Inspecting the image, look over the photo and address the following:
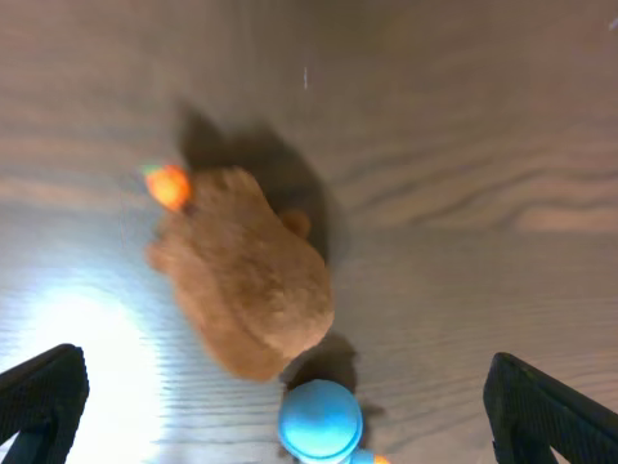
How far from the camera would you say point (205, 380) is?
28.3cm

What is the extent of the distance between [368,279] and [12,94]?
0.247m

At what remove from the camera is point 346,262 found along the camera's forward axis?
11.30 inches

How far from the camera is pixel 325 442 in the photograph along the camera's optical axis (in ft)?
0.837

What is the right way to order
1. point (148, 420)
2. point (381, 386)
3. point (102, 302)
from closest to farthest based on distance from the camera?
1. point (102, 302)
2. point (148, 420)
3. point (381, 386)

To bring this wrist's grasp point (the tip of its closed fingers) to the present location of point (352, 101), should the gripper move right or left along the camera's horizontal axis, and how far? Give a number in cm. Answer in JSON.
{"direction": "right", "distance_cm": 3.4}

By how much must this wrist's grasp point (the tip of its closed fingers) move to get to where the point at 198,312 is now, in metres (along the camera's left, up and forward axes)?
(0.047, -0.005, 0.105)

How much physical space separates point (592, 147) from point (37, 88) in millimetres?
366

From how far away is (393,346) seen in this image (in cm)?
30.7

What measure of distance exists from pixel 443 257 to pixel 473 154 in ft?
0.240

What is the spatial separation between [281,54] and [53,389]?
0.734ft

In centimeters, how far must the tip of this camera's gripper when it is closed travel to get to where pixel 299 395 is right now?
19.2

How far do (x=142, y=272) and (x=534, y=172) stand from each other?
0.906 ft

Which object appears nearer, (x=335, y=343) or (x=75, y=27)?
(x=75, y=27)

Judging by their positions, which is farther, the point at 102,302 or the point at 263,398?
the point at 263,398

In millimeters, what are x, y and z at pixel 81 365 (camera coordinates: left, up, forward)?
(52, -30, 91)

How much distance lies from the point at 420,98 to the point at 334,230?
101 mm

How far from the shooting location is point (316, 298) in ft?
0.705

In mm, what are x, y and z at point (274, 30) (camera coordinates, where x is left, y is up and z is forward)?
(21, 121, 248)

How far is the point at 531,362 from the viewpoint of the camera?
33.4 cm

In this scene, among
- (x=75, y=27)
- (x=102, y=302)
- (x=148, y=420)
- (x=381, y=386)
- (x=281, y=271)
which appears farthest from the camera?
(x=381, y=386)

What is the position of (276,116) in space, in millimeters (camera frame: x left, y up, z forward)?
(21, 71, 258)

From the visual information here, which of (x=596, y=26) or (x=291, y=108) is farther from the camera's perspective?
(x=596, y=26)

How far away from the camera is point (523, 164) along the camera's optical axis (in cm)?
29.9

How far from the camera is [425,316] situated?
1.008ft

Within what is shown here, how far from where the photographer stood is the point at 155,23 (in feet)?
0.766

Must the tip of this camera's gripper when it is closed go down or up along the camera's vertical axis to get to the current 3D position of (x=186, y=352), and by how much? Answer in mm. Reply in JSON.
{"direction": "down", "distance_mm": 47}
